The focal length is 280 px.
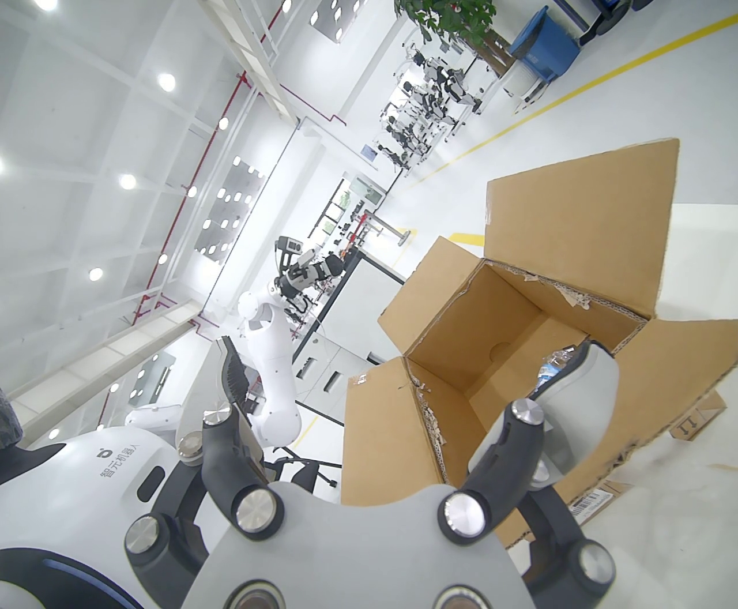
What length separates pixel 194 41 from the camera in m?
3.407

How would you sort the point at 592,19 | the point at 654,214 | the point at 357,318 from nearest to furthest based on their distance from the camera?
the point at 654,214 < the point at 357,318 < the point at 592,19

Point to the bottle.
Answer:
[550,365]

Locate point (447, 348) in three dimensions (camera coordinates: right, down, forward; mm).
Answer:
(154, 81, 528)

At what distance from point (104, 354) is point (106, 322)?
54.3cm

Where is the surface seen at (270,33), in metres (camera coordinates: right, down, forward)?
(-1.511, -4.369, 4.198)

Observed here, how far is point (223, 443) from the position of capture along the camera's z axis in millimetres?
76

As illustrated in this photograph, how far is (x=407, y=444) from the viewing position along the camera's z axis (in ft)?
1.105

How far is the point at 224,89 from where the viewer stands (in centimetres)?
436.0

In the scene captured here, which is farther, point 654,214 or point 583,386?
point 654,214

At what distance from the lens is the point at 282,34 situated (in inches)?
169.72

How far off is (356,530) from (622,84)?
269.4 cm

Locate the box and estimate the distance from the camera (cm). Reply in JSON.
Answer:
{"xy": [576, 230], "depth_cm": 25.6}

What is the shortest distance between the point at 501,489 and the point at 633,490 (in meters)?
0.357

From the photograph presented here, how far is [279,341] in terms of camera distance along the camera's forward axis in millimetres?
693

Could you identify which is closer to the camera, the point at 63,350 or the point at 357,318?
the point at 357,318

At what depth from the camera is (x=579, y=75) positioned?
2138mm

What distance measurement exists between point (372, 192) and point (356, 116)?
4.485 feet

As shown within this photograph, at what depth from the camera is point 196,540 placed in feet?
0.234
